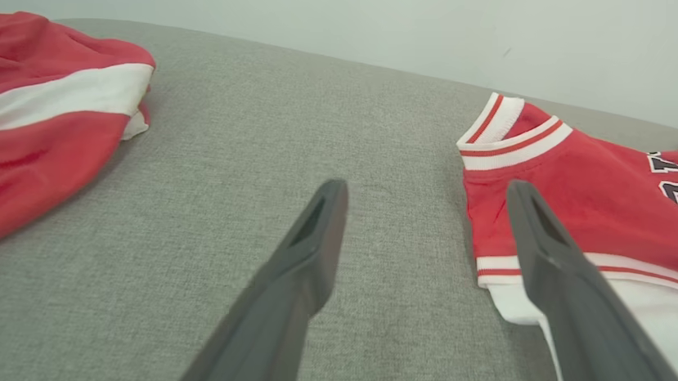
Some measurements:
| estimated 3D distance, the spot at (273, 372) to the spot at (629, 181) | 23.6 centimetres |
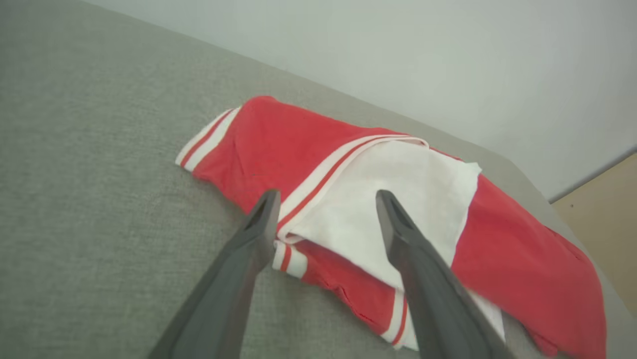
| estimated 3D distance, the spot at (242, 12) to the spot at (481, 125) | 69.6 centimetres |
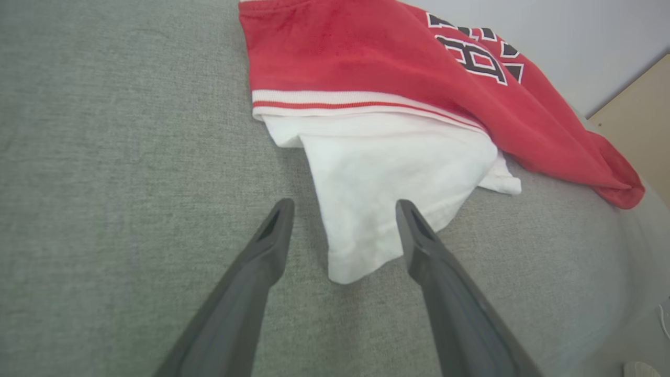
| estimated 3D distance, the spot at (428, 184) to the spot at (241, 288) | 11.0 centimetres |
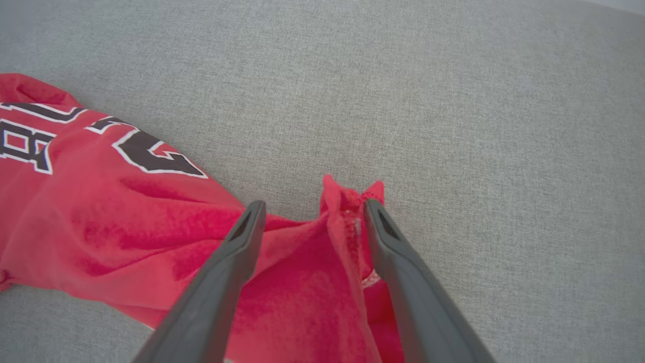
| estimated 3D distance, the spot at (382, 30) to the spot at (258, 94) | 12.7 centimetres |
